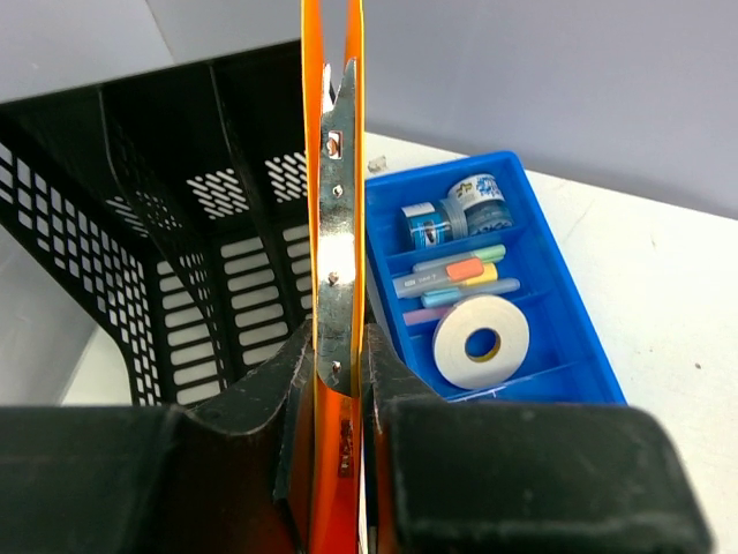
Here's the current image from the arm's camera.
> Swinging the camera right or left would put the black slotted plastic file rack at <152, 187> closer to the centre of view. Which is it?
left
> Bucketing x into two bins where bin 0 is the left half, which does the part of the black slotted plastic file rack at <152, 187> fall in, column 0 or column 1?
column 0
